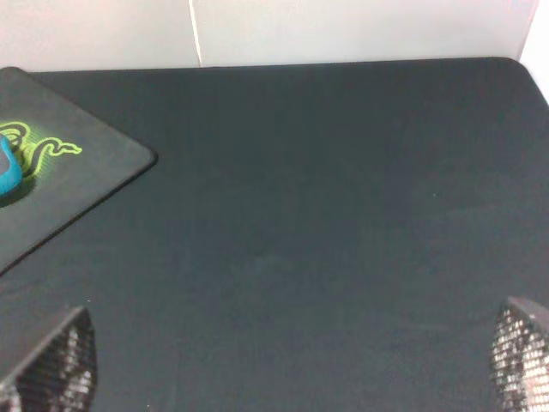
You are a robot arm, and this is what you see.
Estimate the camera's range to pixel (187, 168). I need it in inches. Approximately 20.7 in
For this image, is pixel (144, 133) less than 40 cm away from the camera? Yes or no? No
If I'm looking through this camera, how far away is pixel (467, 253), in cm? Approximately 44.1 cm
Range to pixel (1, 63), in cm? Approximately 65.1 cm
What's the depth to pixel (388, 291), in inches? Approximately 16.4 in
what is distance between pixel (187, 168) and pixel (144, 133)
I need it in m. Approximately 0.078 m
